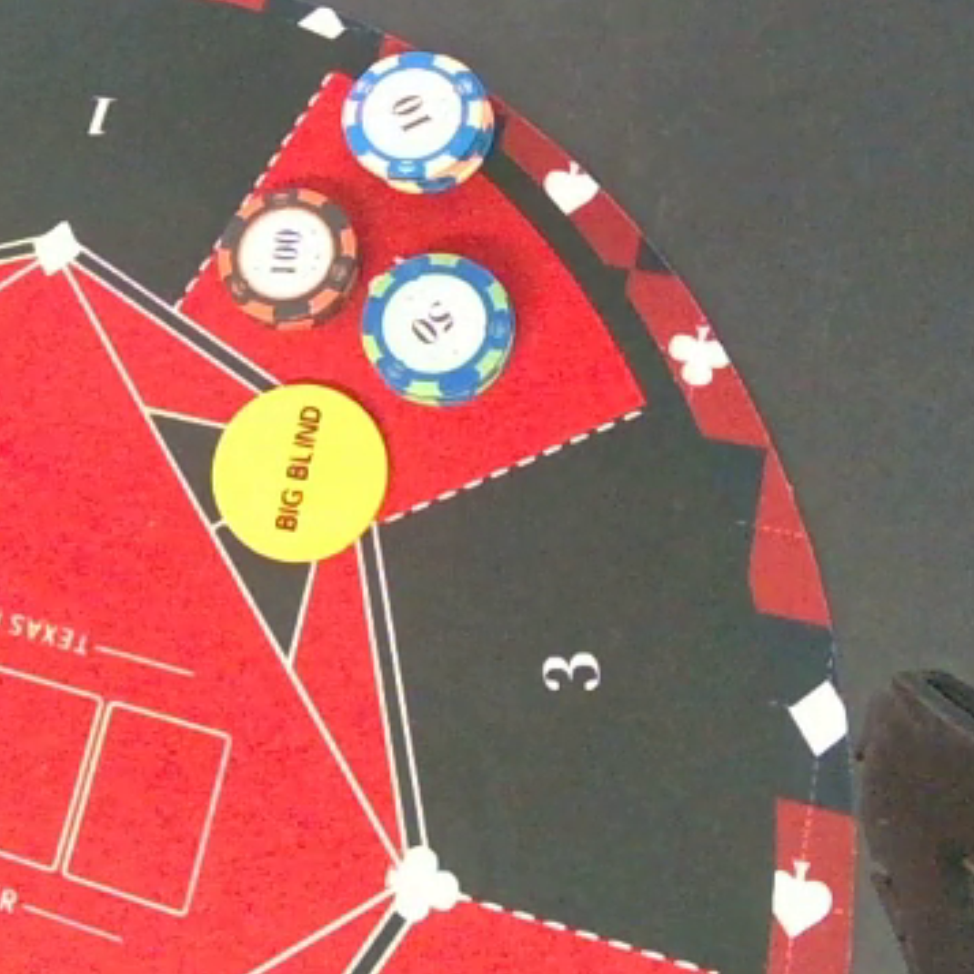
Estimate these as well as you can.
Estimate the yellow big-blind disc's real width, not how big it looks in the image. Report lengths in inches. 2 inches
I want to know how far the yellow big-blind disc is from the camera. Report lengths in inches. 12 inches
